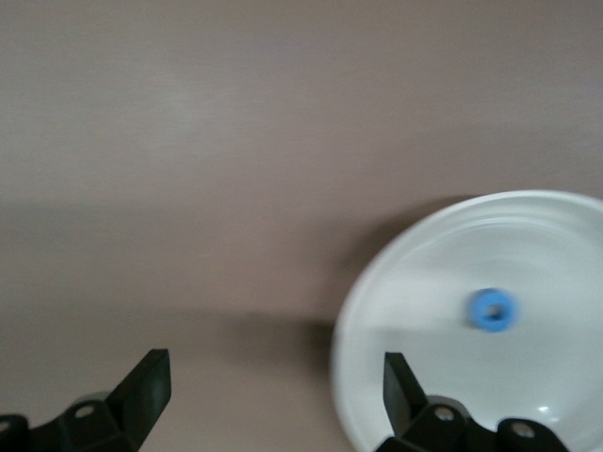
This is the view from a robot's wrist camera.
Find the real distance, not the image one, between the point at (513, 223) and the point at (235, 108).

6.9 inches

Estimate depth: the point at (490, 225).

8.1 inches

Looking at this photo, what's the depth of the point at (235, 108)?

8.6 inches

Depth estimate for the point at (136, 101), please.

8.8 inches

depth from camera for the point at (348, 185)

8.6 inches

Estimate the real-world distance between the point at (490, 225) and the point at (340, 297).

3.8 inches

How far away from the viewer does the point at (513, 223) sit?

8.1 inches

